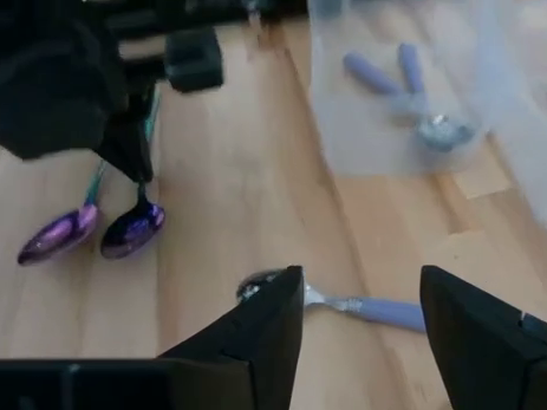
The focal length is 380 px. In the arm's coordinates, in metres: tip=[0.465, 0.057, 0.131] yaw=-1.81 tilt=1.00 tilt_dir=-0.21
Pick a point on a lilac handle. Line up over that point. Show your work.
Lilac handle: at (390, 312)
Going straight down, the gripper lands at: (361, 390)
Offset right in the image ~ 0.020 m
Offset up in the image ~ 0.044 m
Image right, in the arm's axes = (cos(yaw), sin(yaw)) = (cos(-1.81), sin(-1.81)) = (-0.237, -0.972)
Image up, in the arm's axes = (-sin(yaw), cos(yaw)) = (0.972, -0.237)
Move = offset right * image right + offset up * image up = 0.020 * (-0.237, -0.972) + 0.044 * (0.972, -0.237) = (0.038, -0.030) m
Goal = tip + move = (0.465, 0.057) + (0.038, -0.030) = (0.503, 0.027) m
Distance to move = sqrt(0.038**2 + (-0.030)**2) = 0.048 m
Lined up to begin with (within 0.02 m)? 0.048 >= 0.02, so no
